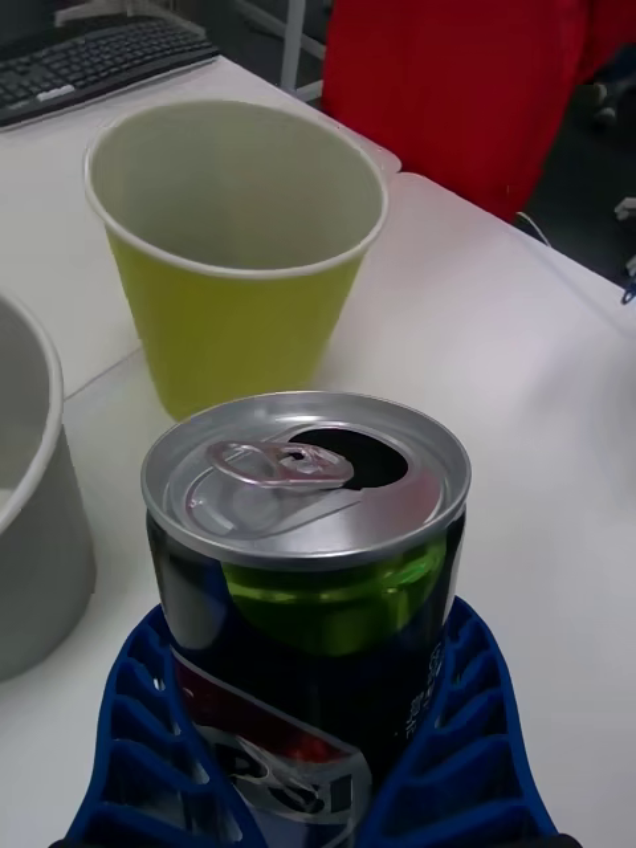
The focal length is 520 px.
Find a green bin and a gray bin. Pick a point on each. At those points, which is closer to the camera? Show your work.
Green bin: pixel (231, 244), depth ~ 48.9 cm
Gray bin: pixel (35, 516), depth ~ 23.8 cm
Compare the depths: 23.8 < 48.9
Answer: gray bin
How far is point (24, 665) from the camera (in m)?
0.357
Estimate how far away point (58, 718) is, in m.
0.357
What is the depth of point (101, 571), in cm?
41.5
